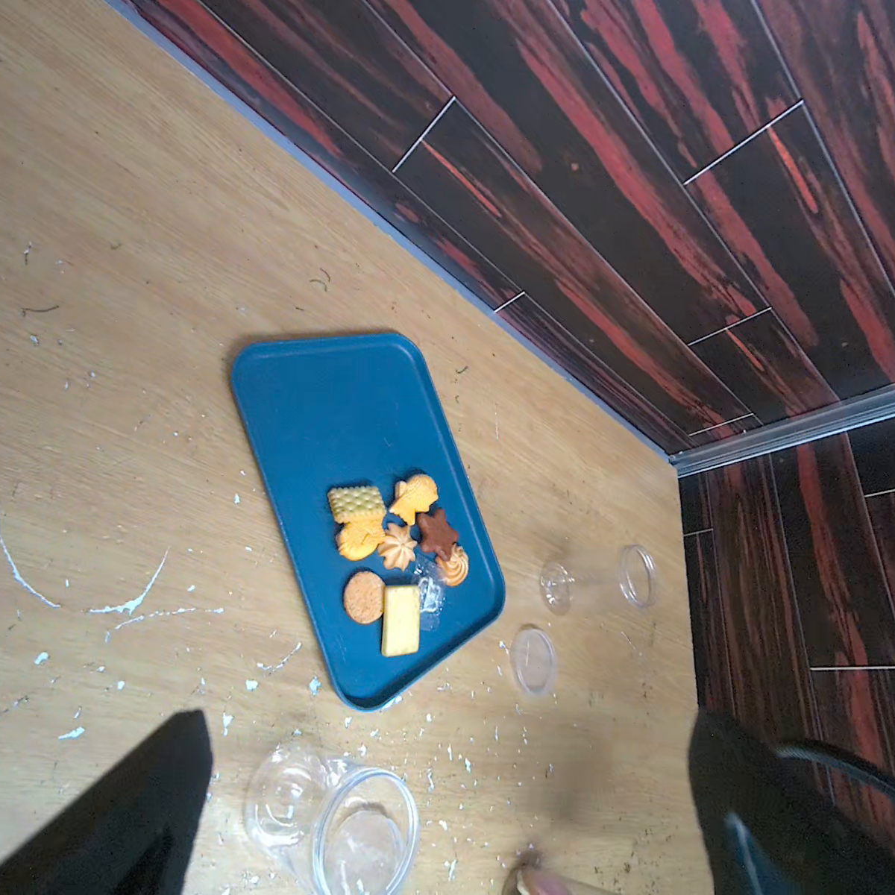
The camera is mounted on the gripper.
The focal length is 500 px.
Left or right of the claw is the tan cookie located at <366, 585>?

left

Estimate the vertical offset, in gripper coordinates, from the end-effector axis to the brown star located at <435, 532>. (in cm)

down 20 cm

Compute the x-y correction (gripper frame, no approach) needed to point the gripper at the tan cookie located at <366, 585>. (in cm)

left 6 cm, down 21 cm

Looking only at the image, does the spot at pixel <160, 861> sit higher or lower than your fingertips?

lower

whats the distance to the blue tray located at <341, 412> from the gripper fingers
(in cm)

~41 cm

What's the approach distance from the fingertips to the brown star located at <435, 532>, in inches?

~14 in

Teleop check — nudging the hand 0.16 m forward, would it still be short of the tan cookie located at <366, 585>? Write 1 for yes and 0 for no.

1

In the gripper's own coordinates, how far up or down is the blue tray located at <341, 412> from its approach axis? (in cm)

down 10 cm

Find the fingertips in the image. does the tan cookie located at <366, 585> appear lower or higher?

higher

